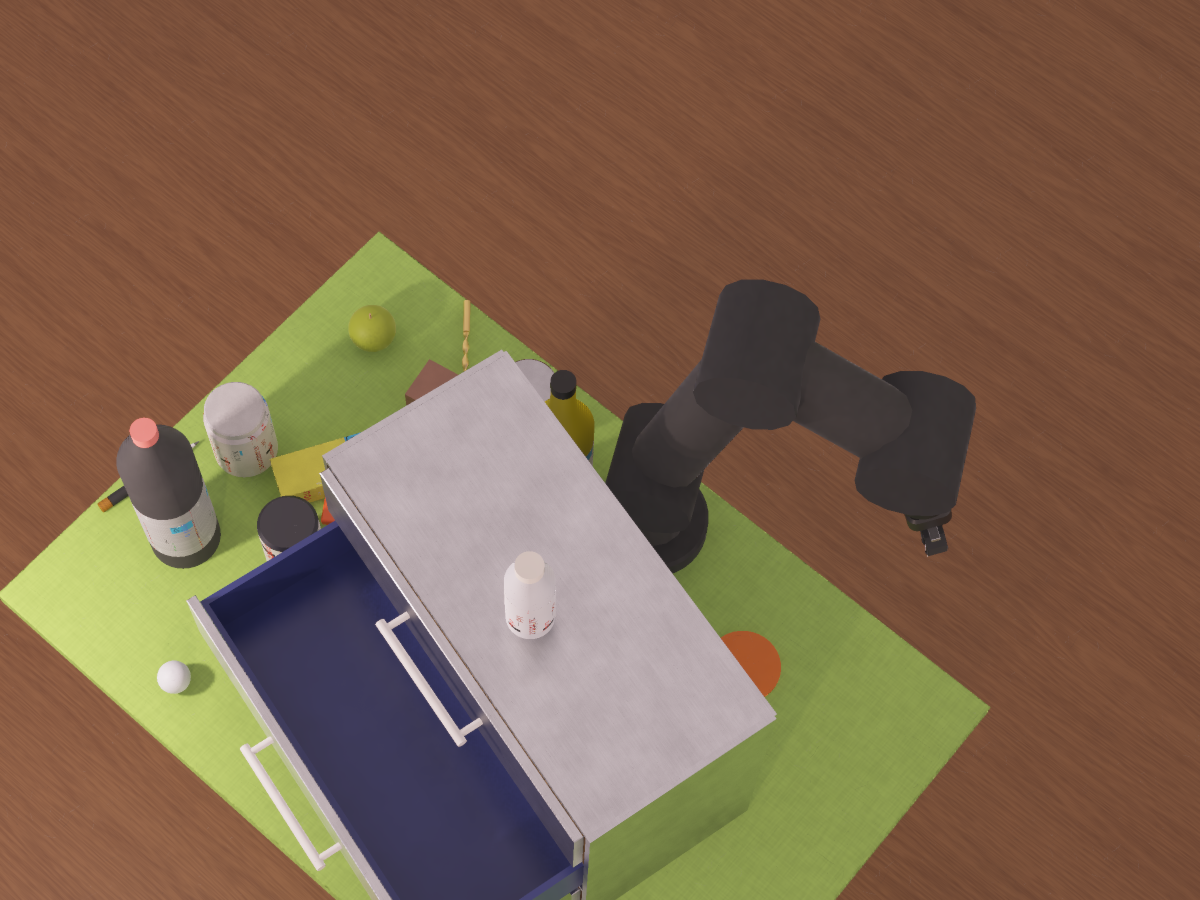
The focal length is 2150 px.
Input: How far is pixel (x=323, y=518) from me, looking through this camera in m? Answer in JSON.
Output: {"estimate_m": 2.69}
Input: What is the true 3D distance from the ball seen at (x=173, y=677) to the bottle seen at (x=168, y=494) in m? Answer in JSON.
Output: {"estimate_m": 0.24}
Input: Q: distance between pixel (x=406, y=561) and the jar seen at (x=240, y=429) in m? Answer in JSON.
Output: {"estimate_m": 0.42}
Input: Distance between pixel (x=691, y=489) and pixel (x=162, y=687) please
Report lengths in m. Answer in JSON.
Output: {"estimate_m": 0.68}
Input: How far back from the lens is the bottle seen at (x=168, y=494) in m? Answer in JSON.
Output: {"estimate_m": 2.47}
